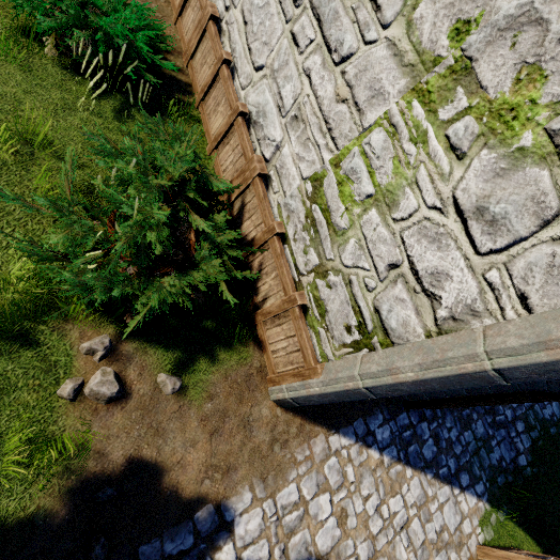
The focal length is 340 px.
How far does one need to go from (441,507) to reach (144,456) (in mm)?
5371

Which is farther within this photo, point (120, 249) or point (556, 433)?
point (556, 433)

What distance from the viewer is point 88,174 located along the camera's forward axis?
4158mm

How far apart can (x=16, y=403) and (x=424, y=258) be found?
13.6 feet

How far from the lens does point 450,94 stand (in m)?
2.85

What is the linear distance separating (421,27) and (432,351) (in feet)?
9.81

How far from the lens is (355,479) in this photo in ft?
17.7

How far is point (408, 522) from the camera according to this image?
5.72 metres

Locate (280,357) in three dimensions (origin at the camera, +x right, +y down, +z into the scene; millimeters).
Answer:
(15, 1067, 4875)

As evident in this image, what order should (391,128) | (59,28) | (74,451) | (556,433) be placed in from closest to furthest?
(391,128) < (74,451) < (59,28) < (556,433)

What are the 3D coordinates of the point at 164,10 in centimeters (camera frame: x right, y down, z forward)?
(-226, -529, 642)

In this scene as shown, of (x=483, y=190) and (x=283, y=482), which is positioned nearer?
(x=483, y=190)

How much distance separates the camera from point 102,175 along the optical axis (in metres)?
4.65

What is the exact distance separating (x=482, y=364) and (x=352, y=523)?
147 inches

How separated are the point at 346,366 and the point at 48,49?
5.78 m

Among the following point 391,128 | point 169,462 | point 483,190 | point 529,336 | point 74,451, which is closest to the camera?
point 529,336

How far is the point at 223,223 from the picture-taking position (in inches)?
177

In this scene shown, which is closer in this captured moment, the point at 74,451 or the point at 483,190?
the point at 483,190

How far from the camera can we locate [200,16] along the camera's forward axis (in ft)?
18.4

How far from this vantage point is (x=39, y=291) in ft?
11.9

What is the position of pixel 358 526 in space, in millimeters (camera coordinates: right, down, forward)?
(1147, 3544, 5166)

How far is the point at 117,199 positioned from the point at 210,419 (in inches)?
112

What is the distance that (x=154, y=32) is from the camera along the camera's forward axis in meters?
5.09
